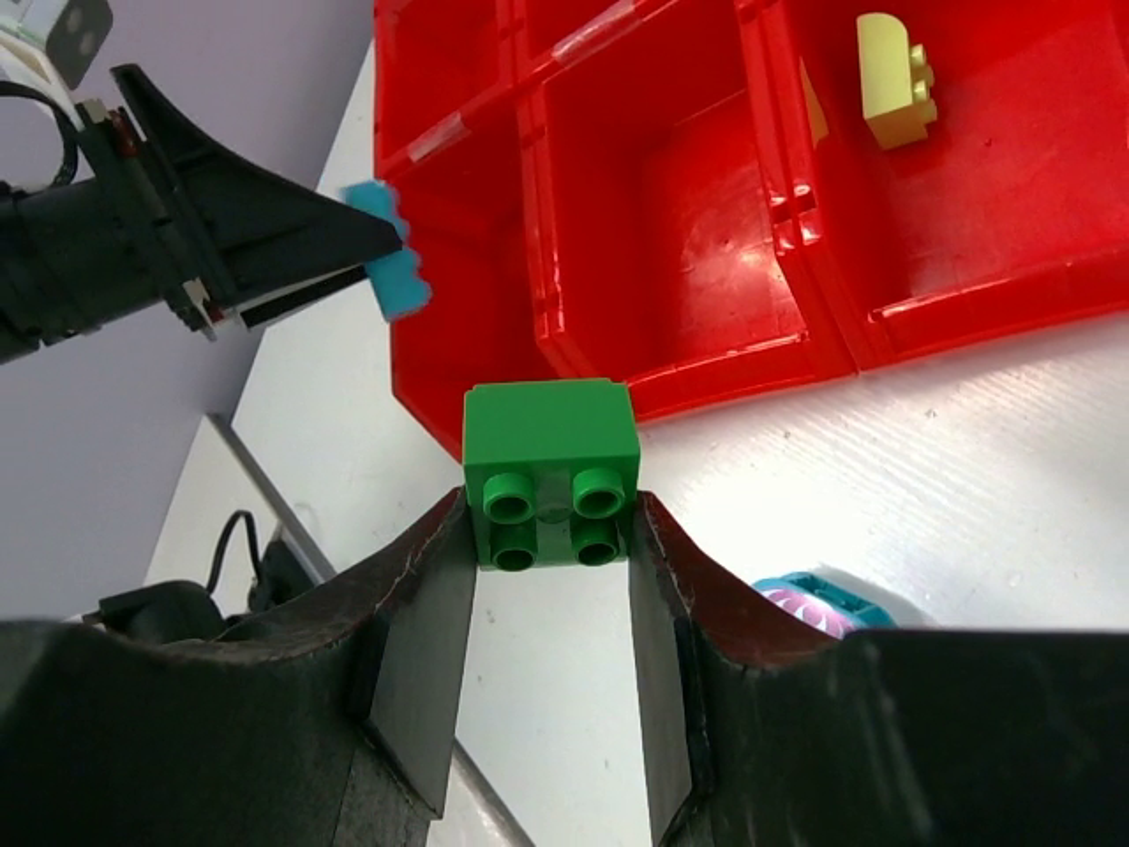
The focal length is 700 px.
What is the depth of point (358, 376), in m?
0.558
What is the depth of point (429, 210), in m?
0.429
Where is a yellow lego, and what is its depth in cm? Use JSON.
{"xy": [900, 106], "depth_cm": 27.8}
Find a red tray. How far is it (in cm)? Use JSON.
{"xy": [628, 212], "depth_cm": 37.9}
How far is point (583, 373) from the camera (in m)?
0.333
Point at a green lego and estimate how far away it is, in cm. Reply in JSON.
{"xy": [551, 449], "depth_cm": 12.8}
